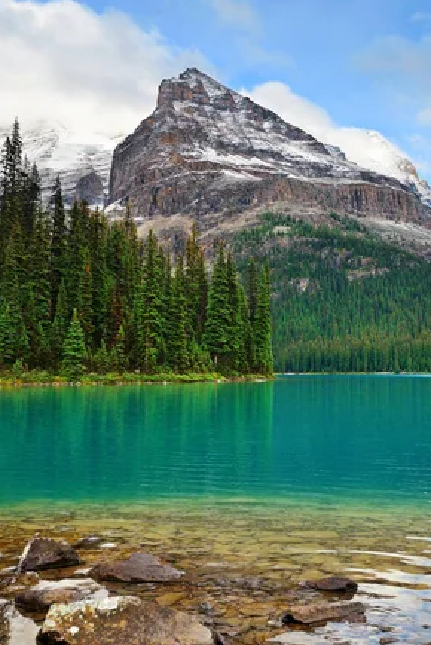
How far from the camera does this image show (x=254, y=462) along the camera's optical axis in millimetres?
34701

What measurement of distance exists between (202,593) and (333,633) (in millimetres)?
3211

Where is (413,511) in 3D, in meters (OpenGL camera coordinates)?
(6.74, -6.45, -22.80)

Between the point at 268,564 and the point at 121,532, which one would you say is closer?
the point at 268,564

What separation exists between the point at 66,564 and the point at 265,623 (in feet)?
19.2

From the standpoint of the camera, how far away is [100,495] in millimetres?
25949

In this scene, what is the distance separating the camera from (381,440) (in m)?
44.5

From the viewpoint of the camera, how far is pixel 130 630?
10957 millimetres

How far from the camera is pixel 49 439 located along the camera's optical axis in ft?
137

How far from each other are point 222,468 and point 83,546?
15140 millimetres

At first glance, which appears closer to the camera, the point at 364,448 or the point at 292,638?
the point at 292,638

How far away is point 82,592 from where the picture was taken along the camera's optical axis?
45.3 feet

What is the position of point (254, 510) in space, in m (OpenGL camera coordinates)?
(1.36, -6.45, -23.23)

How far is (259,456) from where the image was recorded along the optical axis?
1447 inches

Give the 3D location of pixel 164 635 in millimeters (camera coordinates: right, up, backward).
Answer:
(-800, -4943, -10841)

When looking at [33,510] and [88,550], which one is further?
[33,510]

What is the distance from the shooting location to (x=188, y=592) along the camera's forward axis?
1394 cm

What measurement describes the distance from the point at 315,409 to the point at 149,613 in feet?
205

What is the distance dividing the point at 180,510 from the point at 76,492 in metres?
5.34

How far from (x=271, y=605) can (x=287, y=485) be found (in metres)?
15.4

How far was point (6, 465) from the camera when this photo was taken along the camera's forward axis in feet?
106

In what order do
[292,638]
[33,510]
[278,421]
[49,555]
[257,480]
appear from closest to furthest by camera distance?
[292,638]
[49,555]
[33,510]
[257,480]
[278,421]

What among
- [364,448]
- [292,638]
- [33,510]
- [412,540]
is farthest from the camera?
[364,448]
